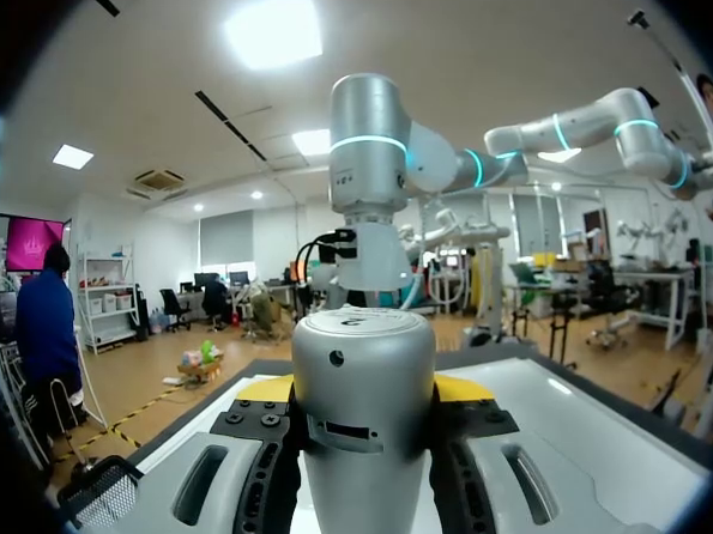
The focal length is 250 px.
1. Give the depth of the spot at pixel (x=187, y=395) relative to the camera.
1.641 m
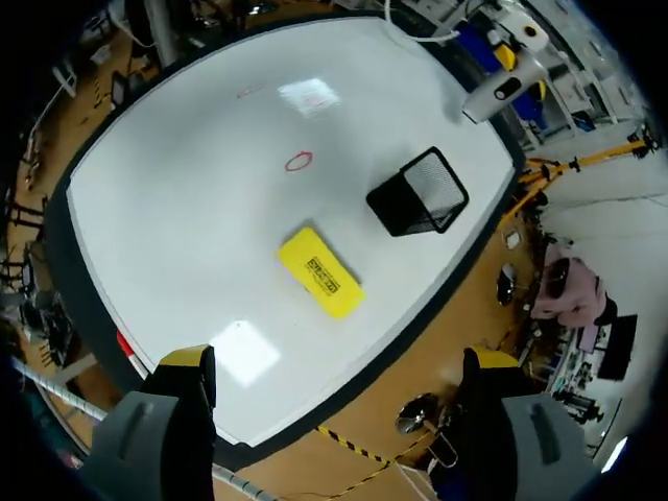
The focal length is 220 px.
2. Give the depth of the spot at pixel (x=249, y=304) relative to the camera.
0.246 m
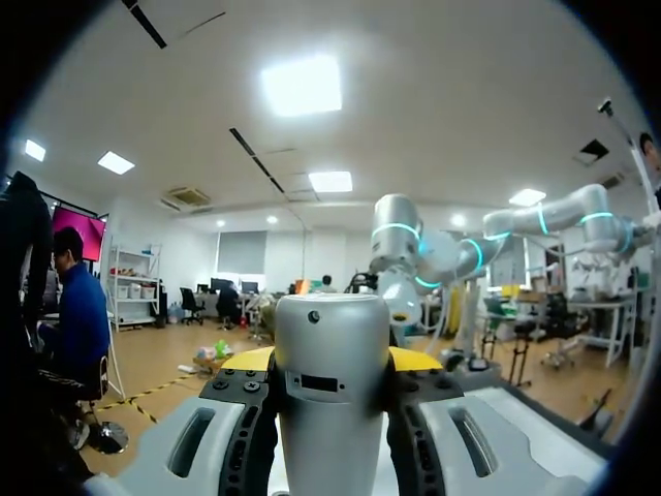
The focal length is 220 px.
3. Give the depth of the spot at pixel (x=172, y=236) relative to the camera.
4.048 m
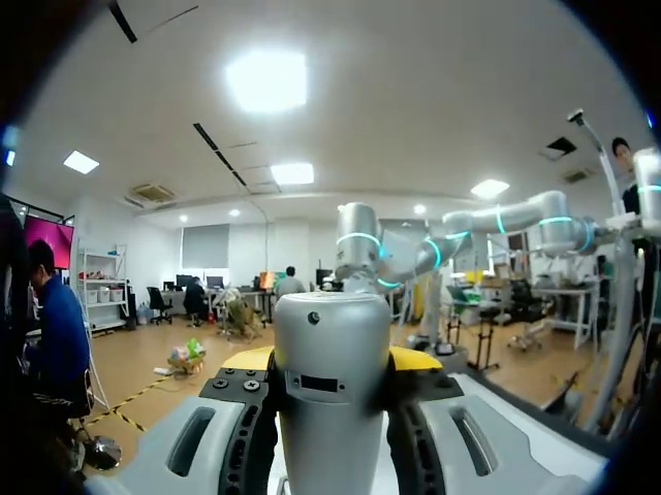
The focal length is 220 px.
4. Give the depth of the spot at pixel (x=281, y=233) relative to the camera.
5.125 m
